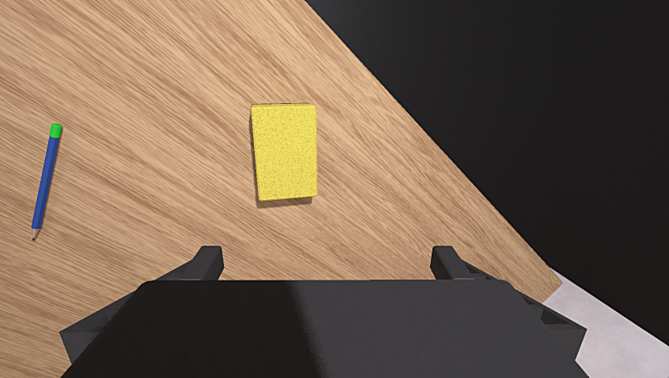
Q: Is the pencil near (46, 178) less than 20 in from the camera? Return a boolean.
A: True
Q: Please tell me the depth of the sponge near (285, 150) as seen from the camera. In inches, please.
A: 14.3 in.
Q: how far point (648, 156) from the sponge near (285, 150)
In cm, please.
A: Just about 219.3 cm.
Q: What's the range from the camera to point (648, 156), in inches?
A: About 66.8 in from the camera.
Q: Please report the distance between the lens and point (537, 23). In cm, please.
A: 127.7 cm from the camera.
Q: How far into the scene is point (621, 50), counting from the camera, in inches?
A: Roughly 56.0 in from the viewpoint.
